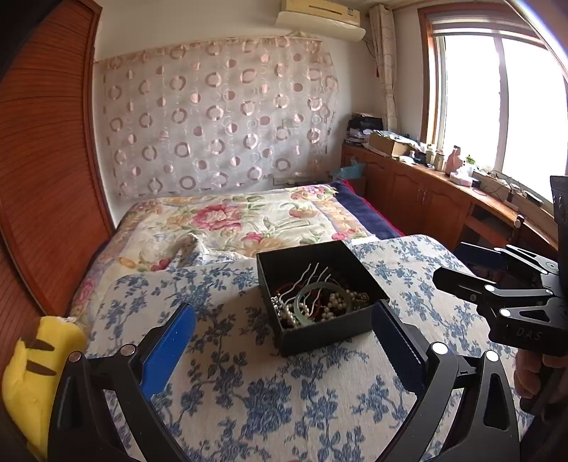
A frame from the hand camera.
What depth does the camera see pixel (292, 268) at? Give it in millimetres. Maybe 305 mm.
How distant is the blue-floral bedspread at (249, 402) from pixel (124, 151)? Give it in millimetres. They're about 2198 mm apart.
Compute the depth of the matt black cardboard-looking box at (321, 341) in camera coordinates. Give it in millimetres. It's about 219 mm away.
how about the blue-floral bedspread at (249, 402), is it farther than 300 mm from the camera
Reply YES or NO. NO.
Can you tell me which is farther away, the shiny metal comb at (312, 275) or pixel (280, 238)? Pixel (280, 238) is more distant.
